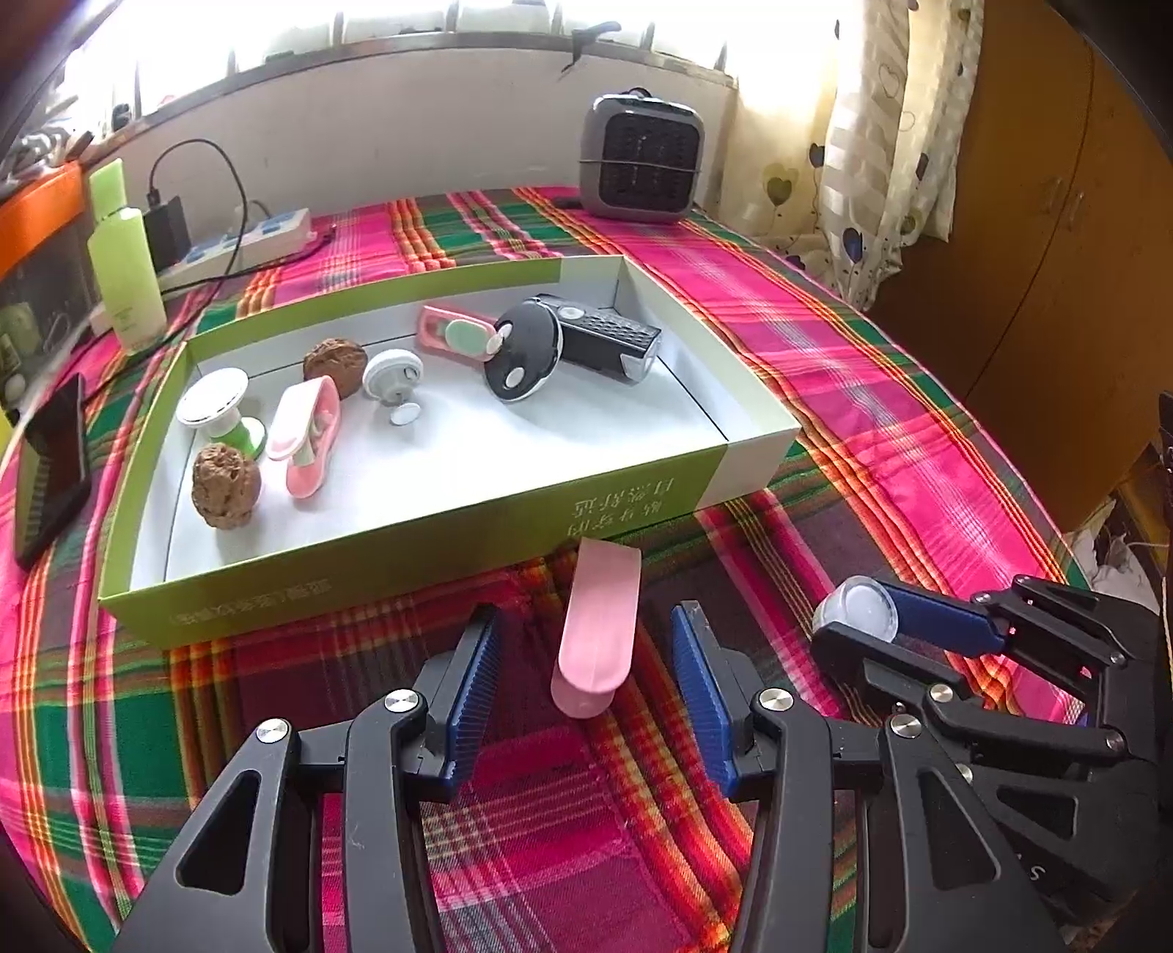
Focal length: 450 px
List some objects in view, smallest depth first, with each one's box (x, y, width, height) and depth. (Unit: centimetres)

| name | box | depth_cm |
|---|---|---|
| pink clip | [551, 538, 90, 180] | 10.3 |
| brown walnut | [192, 443, 70, 86] | 11.5 |
| pink clip | [267, 376, 73, 122] | 13.4 |
| green white box | [99, 257, 700, 391] | 15.8 |
| brown walnut | [303, 338, 65, 61] | 16.4 |
| black round device | [483, 299, 80, 103] | 17.7 |
| pink clip | [416, 305, 85, 58] | 18.3 |
| black rectangular device | [535, 293, 126, 89] | 18.8 |
| gray portable heater | [580, 89, 124, 133] | 32.8 |

